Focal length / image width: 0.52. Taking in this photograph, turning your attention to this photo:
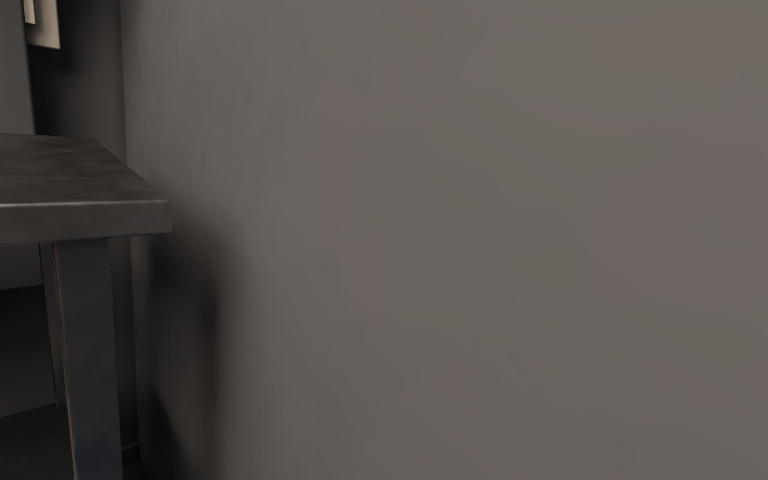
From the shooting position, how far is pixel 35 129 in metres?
1.104

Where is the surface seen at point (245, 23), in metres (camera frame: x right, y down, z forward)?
(-0.215, -0.335, 0.635)

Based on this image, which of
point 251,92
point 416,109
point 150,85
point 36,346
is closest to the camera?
point 416,109

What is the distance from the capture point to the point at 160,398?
1325 mm

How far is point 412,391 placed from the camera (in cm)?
42.9

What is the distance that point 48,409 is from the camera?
106.1 cm

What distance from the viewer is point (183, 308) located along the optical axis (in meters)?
1.033

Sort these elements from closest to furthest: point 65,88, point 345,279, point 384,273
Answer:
point 384,273, point 345,279, point 65,88

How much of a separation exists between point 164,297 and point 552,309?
1.147 metres

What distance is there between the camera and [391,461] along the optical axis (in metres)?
0.466

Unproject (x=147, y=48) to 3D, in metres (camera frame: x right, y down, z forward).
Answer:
(-0.611, -0.495, 1.059)

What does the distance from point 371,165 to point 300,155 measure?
0.149 meters

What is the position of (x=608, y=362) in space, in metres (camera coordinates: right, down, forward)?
(0.153, 0.084, 0.279)

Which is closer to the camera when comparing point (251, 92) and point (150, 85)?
point (251, 92)

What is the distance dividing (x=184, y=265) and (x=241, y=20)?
595mm

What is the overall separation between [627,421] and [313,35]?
1.649 ft

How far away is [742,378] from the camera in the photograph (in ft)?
0.745

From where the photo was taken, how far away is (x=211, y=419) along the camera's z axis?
946mm

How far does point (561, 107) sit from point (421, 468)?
371mm

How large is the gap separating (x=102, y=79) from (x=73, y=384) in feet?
3.492

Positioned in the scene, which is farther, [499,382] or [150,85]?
[150,85]

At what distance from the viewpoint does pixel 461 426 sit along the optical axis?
1.256ft

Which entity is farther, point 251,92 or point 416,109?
point 251,92
